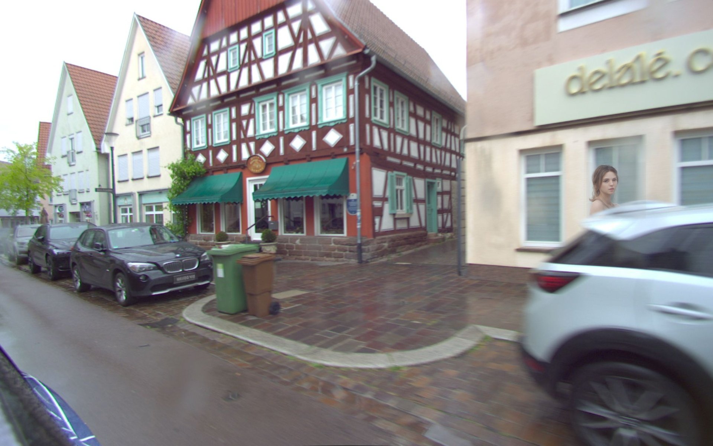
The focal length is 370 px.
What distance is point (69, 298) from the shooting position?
748 centimetres

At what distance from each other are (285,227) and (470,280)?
729cm

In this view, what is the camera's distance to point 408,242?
43.0ft

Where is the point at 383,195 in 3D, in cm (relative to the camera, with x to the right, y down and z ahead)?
(103, -80, 1173)

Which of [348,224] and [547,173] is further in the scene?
[348,224]

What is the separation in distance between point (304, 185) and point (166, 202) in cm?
1069

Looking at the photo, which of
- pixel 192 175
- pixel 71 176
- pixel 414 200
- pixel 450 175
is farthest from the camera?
pixel 71 176

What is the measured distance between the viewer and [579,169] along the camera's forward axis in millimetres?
6444

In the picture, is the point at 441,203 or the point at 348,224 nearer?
the point at 348,224

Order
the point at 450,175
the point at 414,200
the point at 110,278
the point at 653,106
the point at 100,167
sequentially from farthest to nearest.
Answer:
the point at 100,167
the point at 450,175
the point at 414,200
the point at 110,278
the point at 653,106

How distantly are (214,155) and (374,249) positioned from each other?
25.9ft

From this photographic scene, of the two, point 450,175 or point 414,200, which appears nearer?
point 414,200

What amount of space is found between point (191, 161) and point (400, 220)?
905 centimetres

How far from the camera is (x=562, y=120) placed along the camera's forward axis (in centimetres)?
654

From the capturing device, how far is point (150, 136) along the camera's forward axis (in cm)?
1899

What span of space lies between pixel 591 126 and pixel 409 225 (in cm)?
737

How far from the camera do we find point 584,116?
6.32 meters

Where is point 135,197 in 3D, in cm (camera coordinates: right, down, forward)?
(-1165, -126, 2006)

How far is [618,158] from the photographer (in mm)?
6207

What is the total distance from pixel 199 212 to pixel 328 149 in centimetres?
738

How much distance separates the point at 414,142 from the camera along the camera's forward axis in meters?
13.6

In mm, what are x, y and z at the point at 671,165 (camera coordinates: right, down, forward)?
(4917, -844, 5684)

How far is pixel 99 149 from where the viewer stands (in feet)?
80.2
